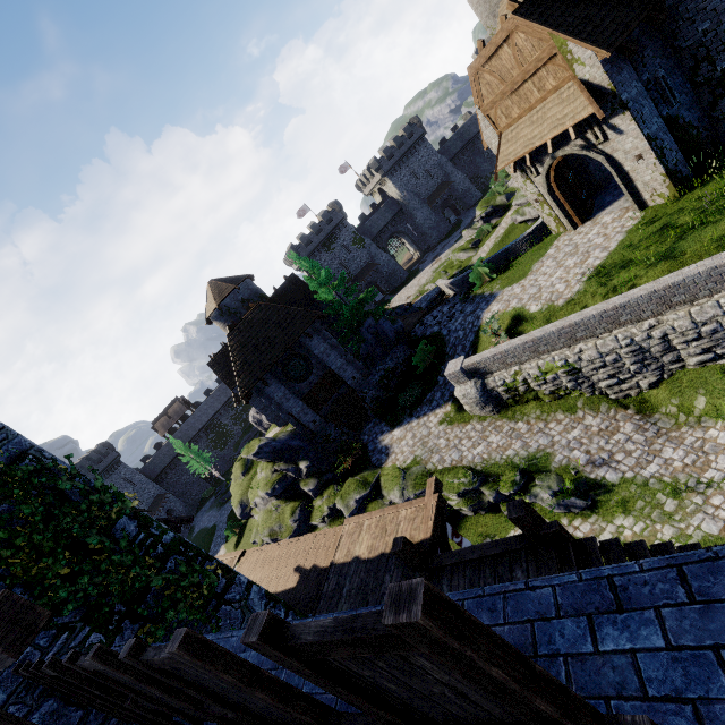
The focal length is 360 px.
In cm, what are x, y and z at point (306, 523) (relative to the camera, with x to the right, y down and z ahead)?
(-338, 973, 2186)

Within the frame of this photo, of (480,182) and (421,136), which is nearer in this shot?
(421,136)

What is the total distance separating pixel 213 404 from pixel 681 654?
64428 mm

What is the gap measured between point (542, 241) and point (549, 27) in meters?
10.5

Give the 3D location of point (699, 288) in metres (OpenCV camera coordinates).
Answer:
(10.38, -2.29, 11.16)

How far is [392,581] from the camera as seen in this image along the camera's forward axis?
9047 mm

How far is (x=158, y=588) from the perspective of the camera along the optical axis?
8039 millimetres

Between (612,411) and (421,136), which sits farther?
(421,136)

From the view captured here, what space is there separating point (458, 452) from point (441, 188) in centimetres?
5730

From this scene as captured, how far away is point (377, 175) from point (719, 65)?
176ft

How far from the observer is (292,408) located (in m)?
23.1

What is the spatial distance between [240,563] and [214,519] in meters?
32.5

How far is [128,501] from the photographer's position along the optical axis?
8.45 m

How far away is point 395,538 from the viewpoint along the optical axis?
855 cm

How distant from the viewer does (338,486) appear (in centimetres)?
2086

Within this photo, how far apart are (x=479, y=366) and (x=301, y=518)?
13.8 meters

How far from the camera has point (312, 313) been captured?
2258 centimetres

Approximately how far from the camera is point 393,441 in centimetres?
2117

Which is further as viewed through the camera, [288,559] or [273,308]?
[273,308]

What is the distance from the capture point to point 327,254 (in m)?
59.5

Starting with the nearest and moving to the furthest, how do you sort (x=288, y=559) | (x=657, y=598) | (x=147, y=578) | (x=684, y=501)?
(x=657, y=598) < (x=147, y=578) < (x=684, y=501) < (x=288, y=559)

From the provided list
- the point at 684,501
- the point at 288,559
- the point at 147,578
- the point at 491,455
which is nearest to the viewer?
the point at 147,578

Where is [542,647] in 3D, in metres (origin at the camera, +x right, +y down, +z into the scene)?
(1.14, 1.81, 2.31)
